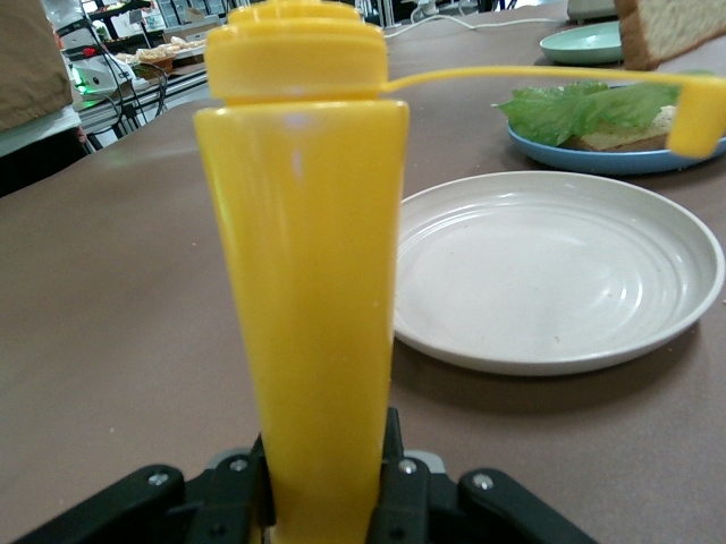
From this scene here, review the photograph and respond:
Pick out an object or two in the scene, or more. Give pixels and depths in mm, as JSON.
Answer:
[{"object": "yellow bottle", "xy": [306, 282], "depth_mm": 83}]

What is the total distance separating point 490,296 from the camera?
0.835 ft

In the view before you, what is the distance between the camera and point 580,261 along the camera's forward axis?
0.27 m

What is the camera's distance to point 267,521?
0.12 meters

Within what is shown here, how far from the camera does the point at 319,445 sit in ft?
0.34

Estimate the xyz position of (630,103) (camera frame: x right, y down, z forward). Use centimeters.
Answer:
(22.4, -14.4, 36.9)

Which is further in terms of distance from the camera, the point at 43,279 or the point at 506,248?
the point at 43,279

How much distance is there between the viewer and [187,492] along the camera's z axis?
4.44 inches

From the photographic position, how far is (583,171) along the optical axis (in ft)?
1.17

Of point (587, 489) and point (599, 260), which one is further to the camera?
point (599, 260)

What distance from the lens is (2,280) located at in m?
0.41

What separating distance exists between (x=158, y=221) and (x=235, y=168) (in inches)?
16.83

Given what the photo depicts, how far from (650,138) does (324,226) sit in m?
0.38

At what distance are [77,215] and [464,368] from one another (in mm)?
504

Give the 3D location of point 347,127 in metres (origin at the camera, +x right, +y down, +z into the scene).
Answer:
(-0.003, -0.024, 0.073)

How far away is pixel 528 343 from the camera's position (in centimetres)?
21.8

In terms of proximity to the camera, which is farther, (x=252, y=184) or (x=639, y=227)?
(x=639, y=227)

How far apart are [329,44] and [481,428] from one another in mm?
168
